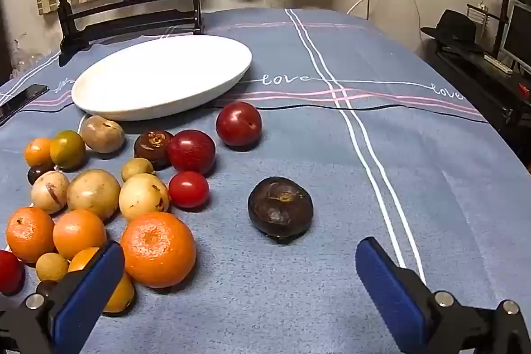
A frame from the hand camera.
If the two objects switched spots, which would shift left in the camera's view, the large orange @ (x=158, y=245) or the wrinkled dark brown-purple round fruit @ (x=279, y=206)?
The wrinkled dark brown-purple round fruit
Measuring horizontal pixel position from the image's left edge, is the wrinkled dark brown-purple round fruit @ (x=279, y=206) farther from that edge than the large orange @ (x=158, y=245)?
Yes
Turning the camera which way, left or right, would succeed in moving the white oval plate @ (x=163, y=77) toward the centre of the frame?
Left
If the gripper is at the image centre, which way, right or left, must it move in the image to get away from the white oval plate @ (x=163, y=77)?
Right
